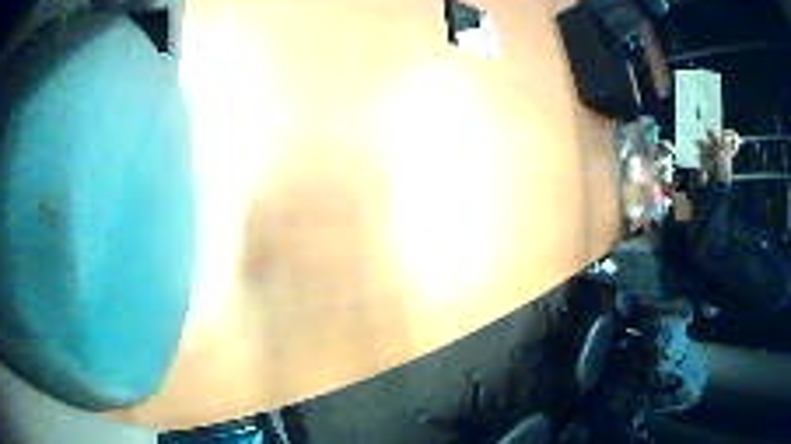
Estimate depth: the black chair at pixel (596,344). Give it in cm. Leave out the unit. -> 148.4
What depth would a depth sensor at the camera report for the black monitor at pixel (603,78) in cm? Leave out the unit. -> 69.3
